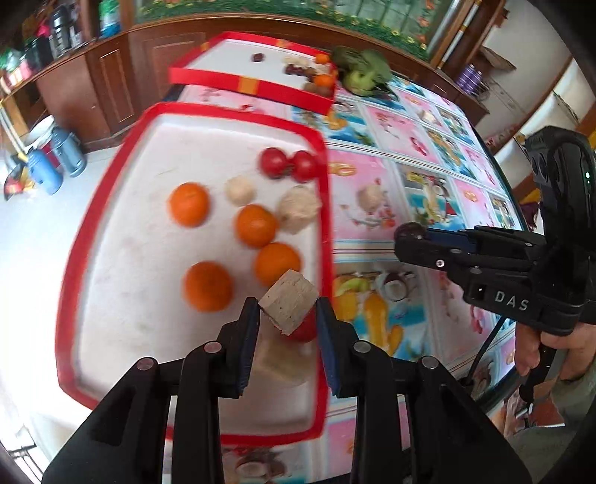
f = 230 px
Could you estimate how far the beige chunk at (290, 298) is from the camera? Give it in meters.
The distance between the lens and the beige chunk at (290, 298) is 0.111 meters.

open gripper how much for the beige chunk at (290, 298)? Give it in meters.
A grasp on the beige chunk at (290, 298) requires a jaw opening of about 0.027 meters.

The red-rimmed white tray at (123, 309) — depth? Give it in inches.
The red-rimmed white tray at (123, 309) sits 5.5 inches from the camera.

